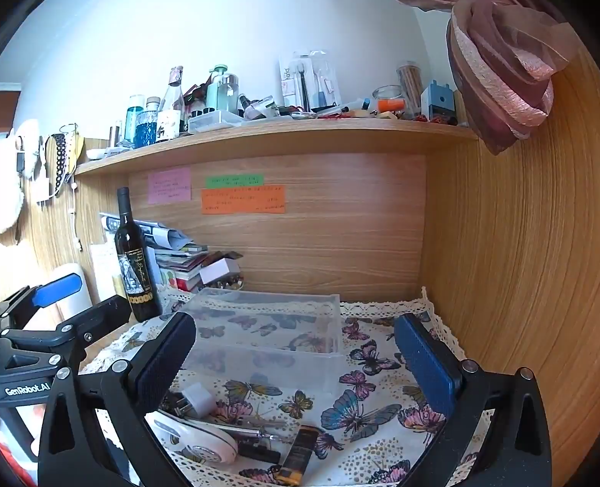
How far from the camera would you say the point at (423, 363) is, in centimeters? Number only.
7.4
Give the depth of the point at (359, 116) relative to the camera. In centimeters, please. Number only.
26.0
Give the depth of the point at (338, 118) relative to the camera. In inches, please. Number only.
10.4
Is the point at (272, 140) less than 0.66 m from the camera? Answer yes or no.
Yes.
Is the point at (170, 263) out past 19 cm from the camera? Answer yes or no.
Yes.
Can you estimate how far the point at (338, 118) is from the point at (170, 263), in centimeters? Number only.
42.4
